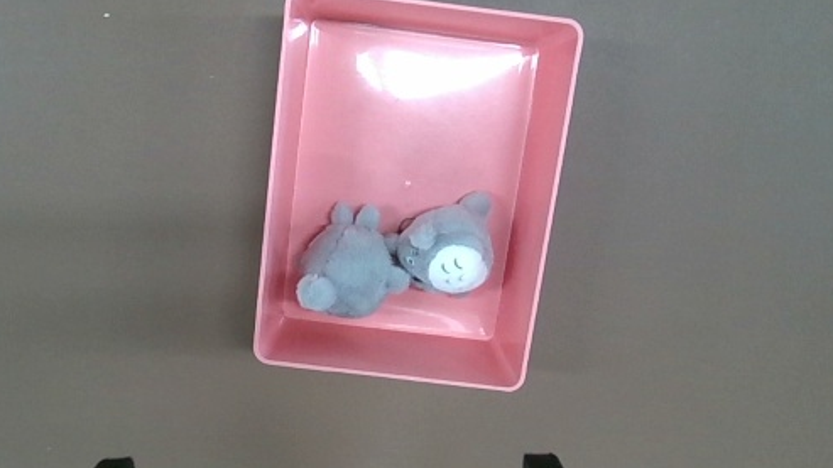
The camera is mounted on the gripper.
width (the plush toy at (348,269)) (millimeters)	90
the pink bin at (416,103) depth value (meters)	0.632
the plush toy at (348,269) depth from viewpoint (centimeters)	59.5
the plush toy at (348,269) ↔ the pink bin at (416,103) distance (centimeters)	17.4
